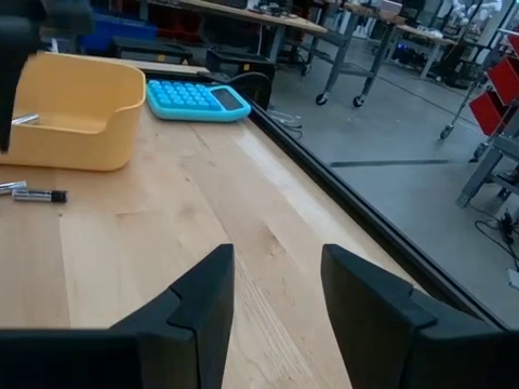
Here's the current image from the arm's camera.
Query: Which way does the battery located at (24, 195) travel if it's shoved outward, away from the photo's middle, left or right? Return JSON.
Result: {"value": "left"}
Query: Is less or more of the yellow tray located at (84, 92) found on the photo's left half than on its right half? Return JSON.
Result: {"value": "more"}
Query: Turning the picture 90 degrees clockwise into portrait, which half would hold the yellow tray located at (84, 92), the bottom or top? Return JSON.
Result: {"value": "top"}
